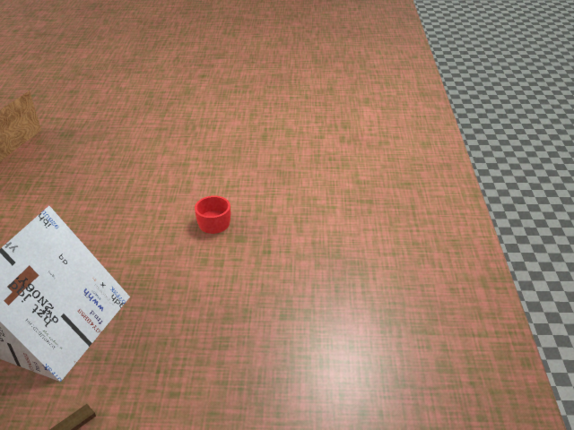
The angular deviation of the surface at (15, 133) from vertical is 0°.
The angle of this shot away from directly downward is 51°.
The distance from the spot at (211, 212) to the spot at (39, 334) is 0.188 metres.
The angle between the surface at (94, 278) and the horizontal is 54°.
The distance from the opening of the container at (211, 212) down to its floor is 0.015 metres.
